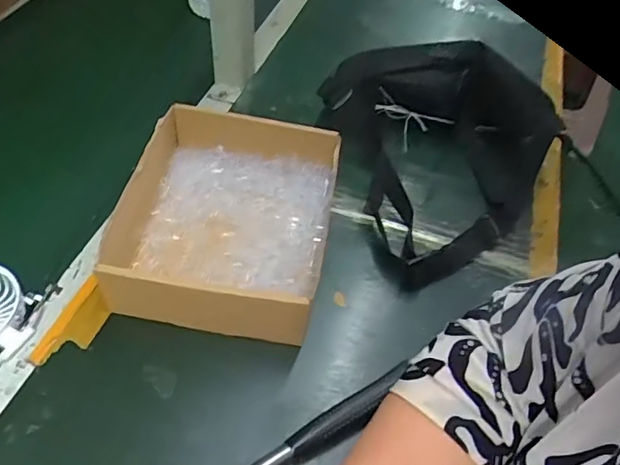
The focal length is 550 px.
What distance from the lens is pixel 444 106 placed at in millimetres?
628

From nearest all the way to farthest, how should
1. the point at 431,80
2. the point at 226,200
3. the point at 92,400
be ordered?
the point at 92,400 < the point at 226,200 < the point at 431,80

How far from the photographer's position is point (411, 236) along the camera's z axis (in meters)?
0.556

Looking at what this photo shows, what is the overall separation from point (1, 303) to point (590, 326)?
0.465m

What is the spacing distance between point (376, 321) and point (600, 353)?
0.214 m

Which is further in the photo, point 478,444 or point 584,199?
point 584,199

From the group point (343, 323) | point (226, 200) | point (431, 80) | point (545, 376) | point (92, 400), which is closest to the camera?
point (545, 376)

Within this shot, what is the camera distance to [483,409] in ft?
1.189

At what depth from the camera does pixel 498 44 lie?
86.6 cm

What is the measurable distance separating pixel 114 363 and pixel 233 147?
24.5cm

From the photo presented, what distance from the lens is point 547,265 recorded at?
552mm

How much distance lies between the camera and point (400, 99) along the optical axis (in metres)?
0.622

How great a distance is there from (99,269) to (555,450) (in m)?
0.333

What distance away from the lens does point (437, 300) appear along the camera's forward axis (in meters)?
0.512

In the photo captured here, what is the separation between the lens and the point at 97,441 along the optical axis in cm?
39.9

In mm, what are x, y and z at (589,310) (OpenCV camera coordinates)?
(165, 46, 322)

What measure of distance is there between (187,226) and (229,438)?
0.207 metres

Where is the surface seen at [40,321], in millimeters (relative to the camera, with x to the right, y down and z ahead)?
(-226, 75, 458)

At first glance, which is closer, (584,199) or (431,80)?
(431,80)

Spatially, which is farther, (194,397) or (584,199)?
(584,199)

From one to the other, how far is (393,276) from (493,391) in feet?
0.567

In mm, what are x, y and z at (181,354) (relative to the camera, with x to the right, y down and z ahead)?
(-106, 101, 452)

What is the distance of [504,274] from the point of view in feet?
1.771
